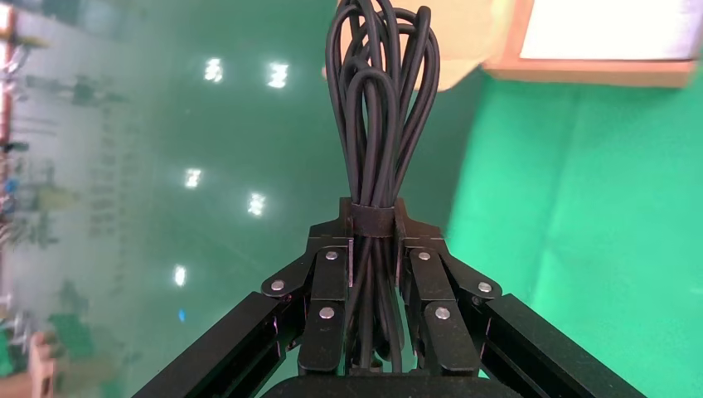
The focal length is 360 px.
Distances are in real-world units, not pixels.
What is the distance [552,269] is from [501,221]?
7.1 centimetres

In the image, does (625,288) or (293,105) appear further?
(293,105)

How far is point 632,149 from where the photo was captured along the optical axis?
33.4cm

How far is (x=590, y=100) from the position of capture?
0.354 metres

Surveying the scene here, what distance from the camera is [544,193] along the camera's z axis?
1.244 feet

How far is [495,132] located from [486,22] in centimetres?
12.4

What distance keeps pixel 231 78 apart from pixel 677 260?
0.679 meters

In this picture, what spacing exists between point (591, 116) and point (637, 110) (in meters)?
0.036

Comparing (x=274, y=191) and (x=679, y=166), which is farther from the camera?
(x=274, y=191)

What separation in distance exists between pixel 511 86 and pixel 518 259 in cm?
19.2

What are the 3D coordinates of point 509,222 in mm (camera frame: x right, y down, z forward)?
(175, 21, 400)

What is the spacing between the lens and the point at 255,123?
62.6 cm

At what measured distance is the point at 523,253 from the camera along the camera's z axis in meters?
0.393

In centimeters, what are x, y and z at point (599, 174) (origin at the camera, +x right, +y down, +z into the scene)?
(24.2, -2.8, 34.9)

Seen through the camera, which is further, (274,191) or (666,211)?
(274,191)

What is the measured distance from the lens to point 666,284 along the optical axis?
322mm

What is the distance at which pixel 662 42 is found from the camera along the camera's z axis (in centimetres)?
31.6

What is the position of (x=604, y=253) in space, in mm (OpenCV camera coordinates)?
(246, 49, 349)

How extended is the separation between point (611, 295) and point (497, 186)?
0.152 meters

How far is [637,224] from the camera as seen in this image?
33.2 centimetres

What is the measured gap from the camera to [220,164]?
688 millimetres
